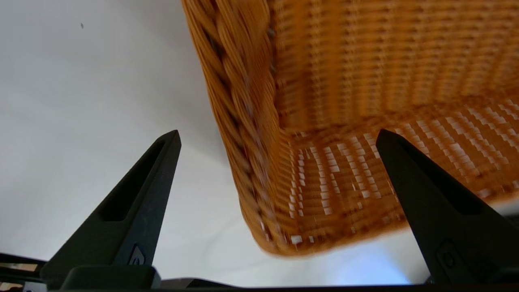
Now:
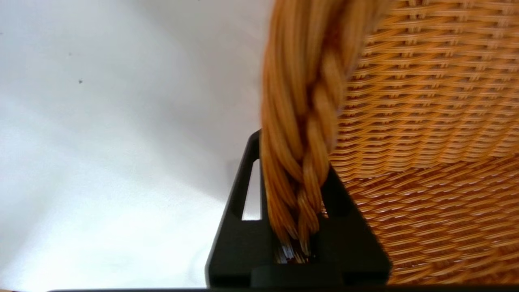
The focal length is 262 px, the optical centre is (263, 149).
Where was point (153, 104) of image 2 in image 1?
[148, 54]
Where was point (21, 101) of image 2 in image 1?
[29, 53]
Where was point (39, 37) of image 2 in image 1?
out of view
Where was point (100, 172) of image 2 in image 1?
[101, 127]
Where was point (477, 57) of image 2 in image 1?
out of view
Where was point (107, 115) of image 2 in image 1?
[107, 67]
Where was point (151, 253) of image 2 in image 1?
hidden
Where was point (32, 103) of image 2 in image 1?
[38, 55]
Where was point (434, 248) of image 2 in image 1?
hidden
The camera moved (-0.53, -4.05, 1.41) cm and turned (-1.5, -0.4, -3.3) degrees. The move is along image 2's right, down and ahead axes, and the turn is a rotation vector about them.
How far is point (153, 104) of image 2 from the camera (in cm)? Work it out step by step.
Same point in image 1: (148, 54)
Lens distortion: small
Corrected for the turn = (148, 54) rotated by (1.5, 0.4, 3.3) degrees = (155, 40)
Parallax in y = 40 - 104 = -64 px
Pixels from centre = 40 - 149 = -109 px
Depth = (focal length * move down - pixels from centre * move ahead) / parallax = (262 * (-4.05) - (-109) * 1.41) / (-64) = (-1061.1 - (-153.69)) / (-64) = -907.41 / (-64) = 14.2 cm
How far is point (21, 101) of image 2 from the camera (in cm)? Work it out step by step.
Same point in image 1: (29, 53)
Lens distortion: small
Corrected for the turn = (29, 53) rotated by (1.5, 0.4, 3.3) degrees = (36, 32)
Parallax in y = 32 - 101 = -69 px
Pixels from centre = 32 - 149 = -117 px
Depth = (focal length * move down - pixels from centre * move ahead) / parallax = (262 * (-4.05) - (-117) * 1.41) / (-69) = (-1061.1 - (-164.97)) / (-69) = -896.13 / (-69) = 13.0 cm
